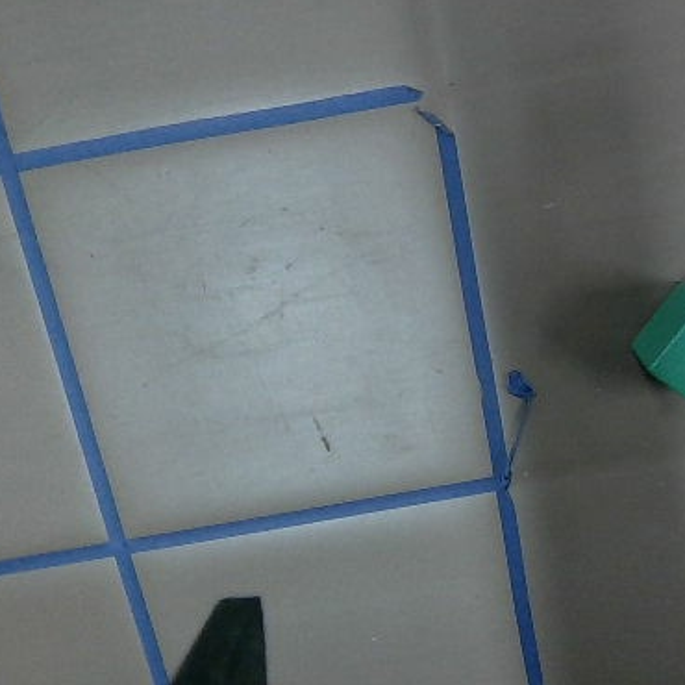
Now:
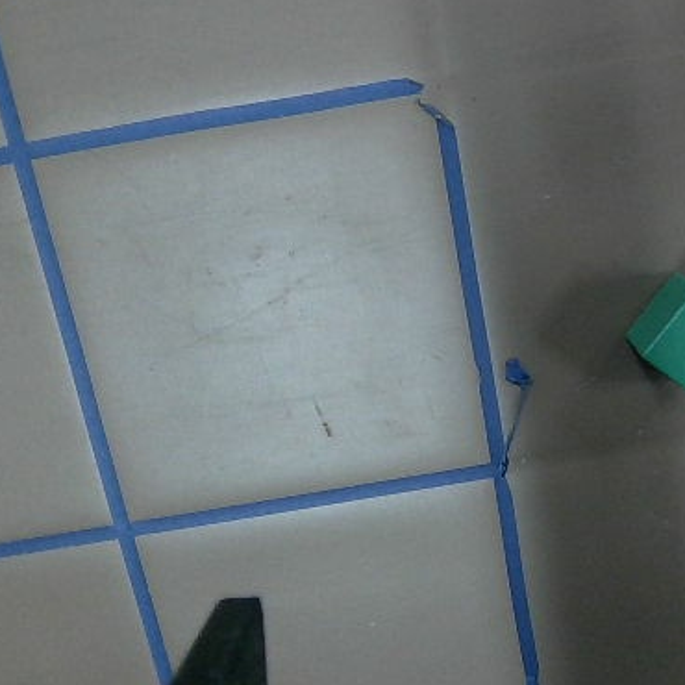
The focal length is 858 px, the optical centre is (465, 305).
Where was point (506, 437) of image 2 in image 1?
[509, 451]
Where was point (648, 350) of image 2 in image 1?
[655, 364]
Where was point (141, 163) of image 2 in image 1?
[132, 175]
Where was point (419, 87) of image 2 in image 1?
[418, 95]
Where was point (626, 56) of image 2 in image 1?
[631, 61]
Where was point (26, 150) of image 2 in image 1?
[13, 162]
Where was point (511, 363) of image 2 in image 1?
[514, 376]
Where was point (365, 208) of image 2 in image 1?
[363, 219]
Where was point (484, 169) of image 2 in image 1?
[484, 178]
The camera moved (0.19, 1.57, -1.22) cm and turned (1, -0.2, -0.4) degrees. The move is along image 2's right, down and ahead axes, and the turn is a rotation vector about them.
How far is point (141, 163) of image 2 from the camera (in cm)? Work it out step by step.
Same point in image 1: (132, 175)
Lens distortion: small
Without the rotation = (132, 175) rotated by (-1, 0.2, 0.4) degrees = (137, 188)
Shift in y = 188 − 163 = 25 px
Pixels from centre = 188 − 305 = -117 px
Depth = (focal length × move down − pixels from centre × move ahead) ÷ shift = (858 × 1.57 − (-117) × (-1.22)) ÷ 25 = (1347.06 − 142.74) ÷ 25 = 1204.32 ÷ 25 = 48.2 cm
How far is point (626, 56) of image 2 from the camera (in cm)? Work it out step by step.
Same point in image 1: (631, 61)
Lens distortion: small
Without the rotation = (631, 61) rotated by (-1, 0.2, 0.4) degrees = (635, 78)
Shift in y = 78 − 56 = 22 px
Pixels from centre = 78 − 305 = -227 px
Depth = (focal length × move down − pixels from centre × move ahead) ÷ shift = (858 × 1.57 − (-227) × (-1.22)) ÷ 22 = (1347.06 − 276.94) ÷ 22 = 1070.12 ÷ 22 = 48.6 cm
